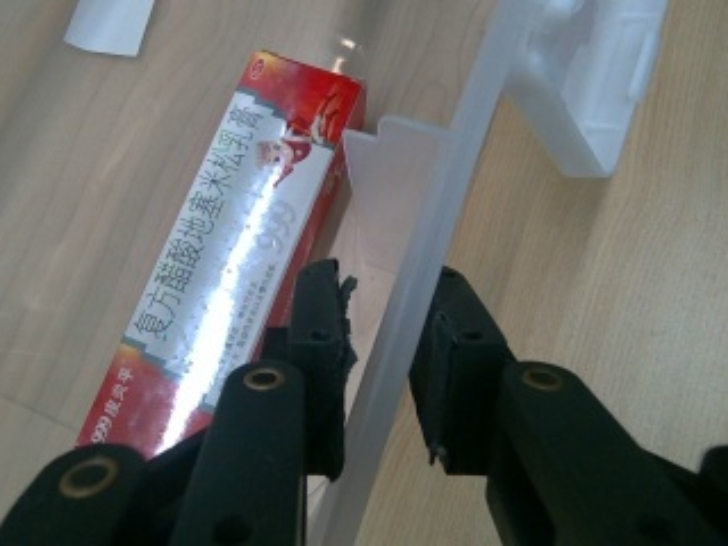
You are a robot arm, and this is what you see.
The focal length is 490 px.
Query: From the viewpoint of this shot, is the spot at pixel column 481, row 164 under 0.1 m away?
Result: No.
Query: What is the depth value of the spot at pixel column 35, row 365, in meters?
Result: The spot at pixel column 35, row 365 sits about 0.167 m away.
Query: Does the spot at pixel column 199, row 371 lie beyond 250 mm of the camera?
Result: No.
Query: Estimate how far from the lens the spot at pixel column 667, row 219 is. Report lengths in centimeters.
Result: Estimated at 17.9 cm.
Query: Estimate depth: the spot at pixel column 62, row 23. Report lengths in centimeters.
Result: Roughly 20.0 cm from the viewpoint.
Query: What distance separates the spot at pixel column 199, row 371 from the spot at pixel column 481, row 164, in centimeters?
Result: Roughly 12.2 cm in a straight line.
